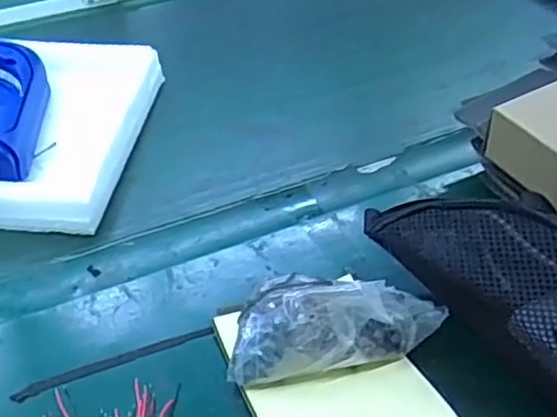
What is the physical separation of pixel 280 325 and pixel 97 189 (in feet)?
0.784

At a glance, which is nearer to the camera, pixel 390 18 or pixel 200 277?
pixel 200 277

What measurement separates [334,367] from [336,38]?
65.1cm

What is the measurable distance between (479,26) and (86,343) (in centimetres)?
72.5

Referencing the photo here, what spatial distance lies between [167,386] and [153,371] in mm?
18

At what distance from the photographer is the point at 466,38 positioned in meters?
0.949

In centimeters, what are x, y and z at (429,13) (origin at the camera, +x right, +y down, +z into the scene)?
(21.8, -28.4, 97.2)

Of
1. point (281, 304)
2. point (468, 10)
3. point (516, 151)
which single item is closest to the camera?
point (281, 304)

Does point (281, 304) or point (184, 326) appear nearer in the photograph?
point (281, 304)

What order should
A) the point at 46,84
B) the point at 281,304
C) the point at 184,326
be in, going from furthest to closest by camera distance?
the point at 46,84, the point at 184,326, the point at 281,304

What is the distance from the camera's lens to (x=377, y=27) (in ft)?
3.219

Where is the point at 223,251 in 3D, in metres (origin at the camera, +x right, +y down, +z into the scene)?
(-0.049, 0.038, 0.564)

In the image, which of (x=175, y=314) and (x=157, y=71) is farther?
(x=157, y=71)

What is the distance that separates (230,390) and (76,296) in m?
0.159

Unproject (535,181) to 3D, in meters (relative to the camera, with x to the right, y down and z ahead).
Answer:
(0.205, -0.021, 0.542)

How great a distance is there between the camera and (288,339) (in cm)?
43.9

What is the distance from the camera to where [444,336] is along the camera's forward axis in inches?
18.50

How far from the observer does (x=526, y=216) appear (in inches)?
18.14

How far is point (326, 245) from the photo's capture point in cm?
57.0

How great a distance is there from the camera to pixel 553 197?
0.529 m

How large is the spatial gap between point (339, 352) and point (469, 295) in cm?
10.1

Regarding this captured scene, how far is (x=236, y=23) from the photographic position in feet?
3.212

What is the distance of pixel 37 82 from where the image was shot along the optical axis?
0.676 meters
